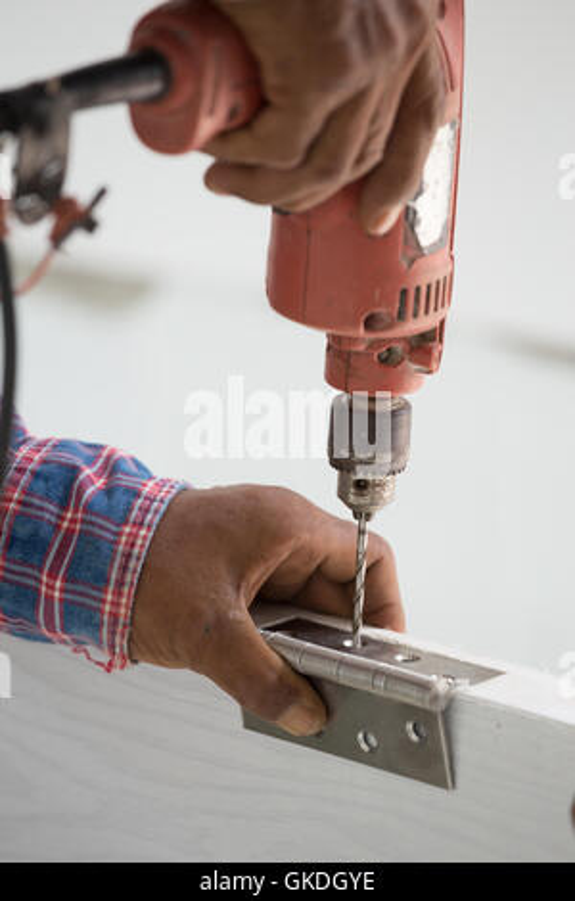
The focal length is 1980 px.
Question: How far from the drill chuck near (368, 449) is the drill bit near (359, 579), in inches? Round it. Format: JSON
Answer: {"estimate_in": 3}

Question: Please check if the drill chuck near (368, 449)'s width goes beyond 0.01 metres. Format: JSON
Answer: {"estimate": true}

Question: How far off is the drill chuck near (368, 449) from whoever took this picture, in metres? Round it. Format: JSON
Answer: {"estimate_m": 0.79}

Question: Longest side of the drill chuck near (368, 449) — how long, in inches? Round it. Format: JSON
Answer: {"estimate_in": 2}

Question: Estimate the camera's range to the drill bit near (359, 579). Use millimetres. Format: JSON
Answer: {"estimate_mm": 839}

